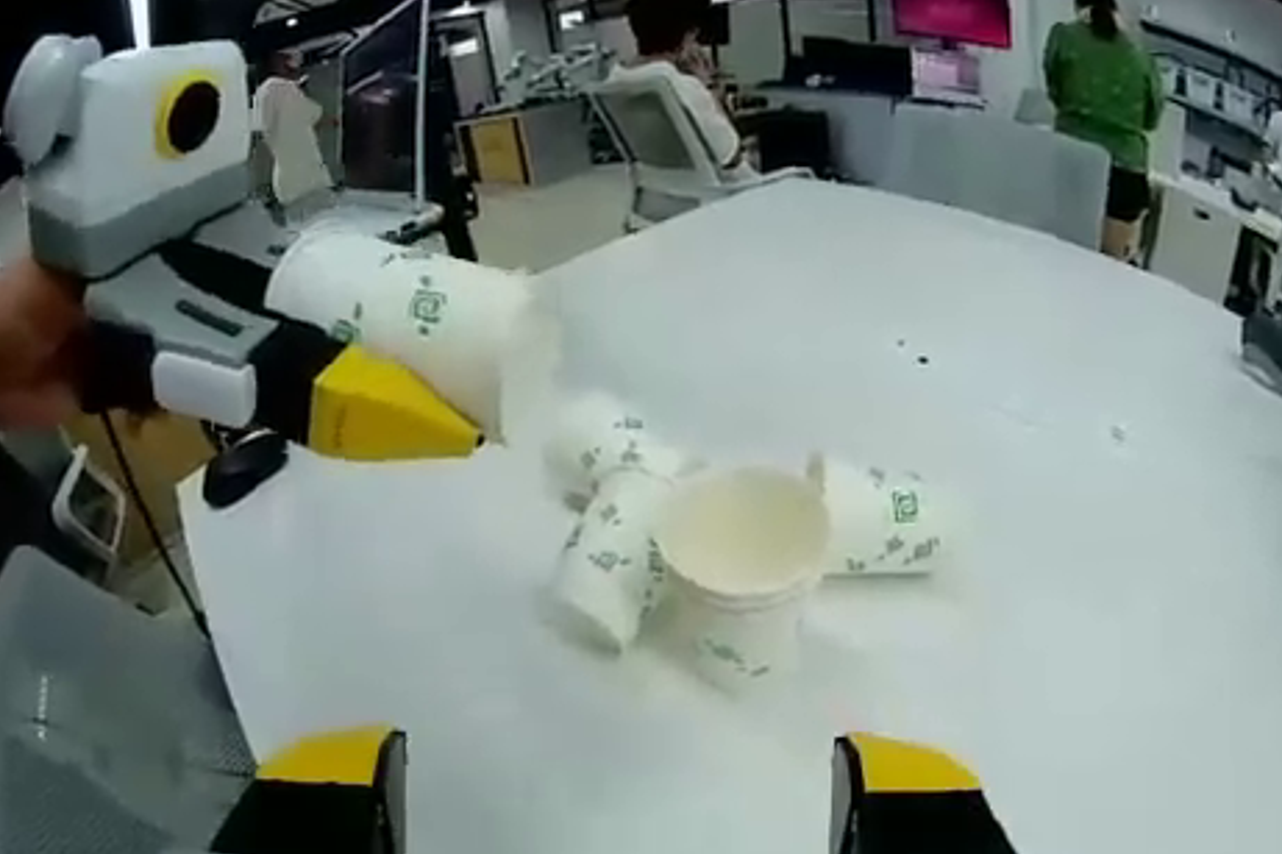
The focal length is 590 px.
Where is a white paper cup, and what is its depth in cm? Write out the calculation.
Pixel: (743, 532)
Edge pixels: (671, 578), (818, 578)
Apparent size = 818 − 671 = 147 px
Actual size ≈ 6.0 cm
Distance from the camera = focal length × actual size / apparent size = 590 × 6.0 / 147 = 24.1 cm
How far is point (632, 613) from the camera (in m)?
0.286
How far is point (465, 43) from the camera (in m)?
4.732
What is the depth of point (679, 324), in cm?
60.8
